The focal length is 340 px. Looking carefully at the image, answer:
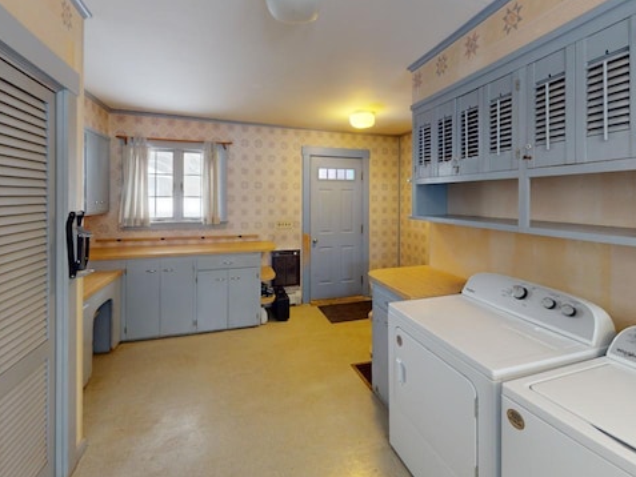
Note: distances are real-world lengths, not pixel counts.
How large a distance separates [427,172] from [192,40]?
1.87 meters

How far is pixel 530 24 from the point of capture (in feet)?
5.65

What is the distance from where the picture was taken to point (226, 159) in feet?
14.6

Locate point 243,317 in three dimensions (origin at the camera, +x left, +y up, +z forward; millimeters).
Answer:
(859, -920, 3991)

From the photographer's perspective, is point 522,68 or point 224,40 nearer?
point 522,68

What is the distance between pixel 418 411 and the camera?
1.67 metres

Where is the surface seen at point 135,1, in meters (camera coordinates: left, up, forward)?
(1.02, 1.32, 1.94)

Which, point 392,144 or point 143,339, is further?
point 392,144

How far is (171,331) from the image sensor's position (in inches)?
148

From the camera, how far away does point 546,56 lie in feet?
5.00

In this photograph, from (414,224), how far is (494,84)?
339 cm

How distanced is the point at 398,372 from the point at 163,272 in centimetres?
279

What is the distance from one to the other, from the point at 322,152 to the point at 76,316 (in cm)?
371

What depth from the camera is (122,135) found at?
4057 mm

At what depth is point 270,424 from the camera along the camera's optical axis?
2292 mm

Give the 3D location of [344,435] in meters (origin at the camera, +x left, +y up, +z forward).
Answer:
(-0.17, -1.25, 2.17)

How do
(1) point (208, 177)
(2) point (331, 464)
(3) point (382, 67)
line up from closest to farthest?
(2) point (331, 464) < (3) point (382, 67) < (1) point (208, 177)

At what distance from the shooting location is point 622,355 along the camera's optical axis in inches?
48.2

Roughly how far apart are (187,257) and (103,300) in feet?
2.95

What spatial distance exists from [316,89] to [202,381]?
2803 millimetres

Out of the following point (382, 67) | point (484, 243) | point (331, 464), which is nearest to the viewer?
point (331, 464)

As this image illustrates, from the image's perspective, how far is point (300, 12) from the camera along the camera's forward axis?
166 centimetres

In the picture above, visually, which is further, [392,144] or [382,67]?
[392,144]
